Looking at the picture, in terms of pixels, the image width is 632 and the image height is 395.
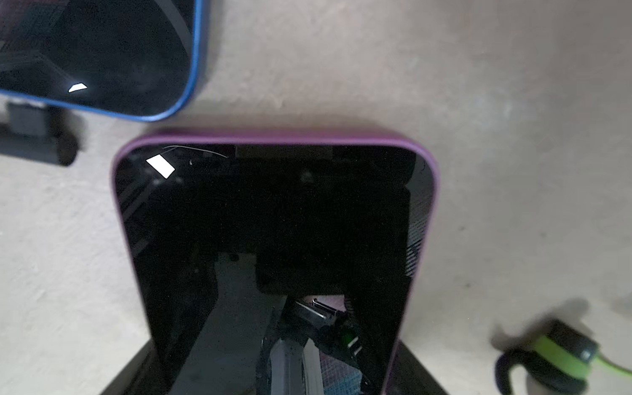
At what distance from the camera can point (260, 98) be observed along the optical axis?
0.062 m

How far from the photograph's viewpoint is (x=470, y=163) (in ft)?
0.240

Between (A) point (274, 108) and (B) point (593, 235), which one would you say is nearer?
(A) point (274, 108)

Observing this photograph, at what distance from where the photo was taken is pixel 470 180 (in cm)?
7.5

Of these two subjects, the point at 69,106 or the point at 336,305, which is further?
the point at 336,305

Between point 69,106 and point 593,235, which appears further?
point 593,235

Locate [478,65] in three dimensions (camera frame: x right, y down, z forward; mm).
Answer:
(34, -26, 64)

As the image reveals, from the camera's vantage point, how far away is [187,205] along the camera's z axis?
2.60 inches

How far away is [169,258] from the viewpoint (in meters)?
0.071

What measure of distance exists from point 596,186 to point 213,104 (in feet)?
0.311

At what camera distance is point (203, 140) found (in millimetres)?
60

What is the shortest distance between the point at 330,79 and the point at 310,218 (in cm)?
3.1

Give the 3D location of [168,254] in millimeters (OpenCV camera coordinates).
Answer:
(-39, 14, 71)

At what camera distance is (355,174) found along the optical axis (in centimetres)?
6.7

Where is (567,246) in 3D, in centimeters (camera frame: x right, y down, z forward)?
(6.7, 1.2, 8.6)

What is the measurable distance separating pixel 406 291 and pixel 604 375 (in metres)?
0.083

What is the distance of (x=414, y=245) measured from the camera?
0.253ft

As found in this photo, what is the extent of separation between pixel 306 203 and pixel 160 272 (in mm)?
44

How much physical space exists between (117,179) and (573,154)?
10.8cm

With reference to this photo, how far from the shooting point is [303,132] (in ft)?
0.213

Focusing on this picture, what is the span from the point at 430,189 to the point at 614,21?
0.044 m
